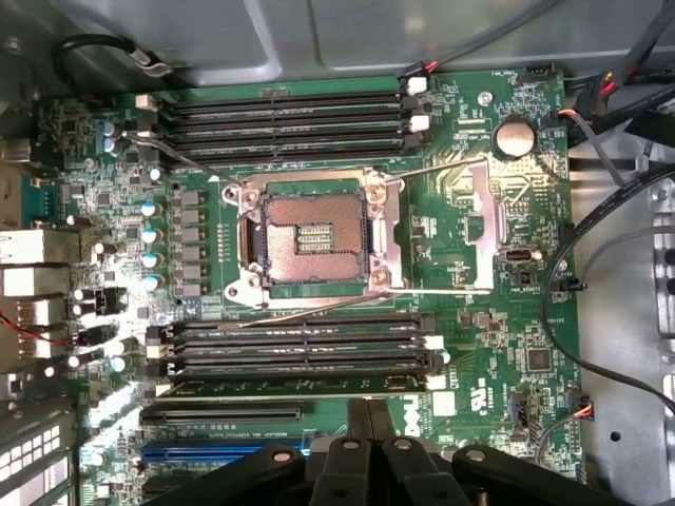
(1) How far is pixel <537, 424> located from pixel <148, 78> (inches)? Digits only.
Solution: 11.4
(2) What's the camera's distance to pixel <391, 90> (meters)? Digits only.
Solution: 0.232
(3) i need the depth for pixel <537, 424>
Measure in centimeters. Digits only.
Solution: 22.6
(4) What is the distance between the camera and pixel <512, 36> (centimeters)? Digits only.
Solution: 20.2
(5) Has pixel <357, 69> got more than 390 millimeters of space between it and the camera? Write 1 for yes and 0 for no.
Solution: 0
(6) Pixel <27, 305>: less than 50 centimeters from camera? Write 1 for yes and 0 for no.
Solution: 1
